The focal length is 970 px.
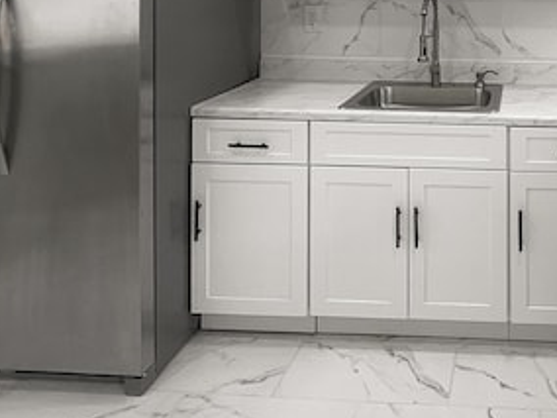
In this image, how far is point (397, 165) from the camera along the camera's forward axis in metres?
3.55

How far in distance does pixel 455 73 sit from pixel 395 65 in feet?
0.91

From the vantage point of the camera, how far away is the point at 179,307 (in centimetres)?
368

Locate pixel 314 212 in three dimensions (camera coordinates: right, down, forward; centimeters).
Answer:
(14, 1, 364)

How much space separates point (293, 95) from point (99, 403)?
1437 mm

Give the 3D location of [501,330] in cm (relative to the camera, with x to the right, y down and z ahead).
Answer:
(85, 46, 366)

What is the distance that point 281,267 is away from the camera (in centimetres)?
370

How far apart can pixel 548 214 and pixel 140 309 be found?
4.84ft

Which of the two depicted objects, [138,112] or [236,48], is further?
[236,48]

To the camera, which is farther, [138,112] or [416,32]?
[416,32]

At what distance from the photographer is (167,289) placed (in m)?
3.55

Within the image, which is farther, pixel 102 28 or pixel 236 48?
pixel 236 48

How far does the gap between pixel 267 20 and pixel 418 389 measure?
6.33 ft

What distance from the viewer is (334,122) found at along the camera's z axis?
140 inches

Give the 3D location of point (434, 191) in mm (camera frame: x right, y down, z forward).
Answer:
(575, -64, 3533)

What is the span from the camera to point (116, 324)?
3.35 m

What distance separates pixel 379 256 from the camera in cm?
361

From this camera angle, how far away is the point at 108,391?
3.41 metres

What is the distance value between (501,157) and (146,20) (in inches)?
52.8

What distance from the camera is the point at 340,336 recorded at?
3.79 meters

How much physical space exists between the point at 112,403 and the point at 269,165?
997 mm
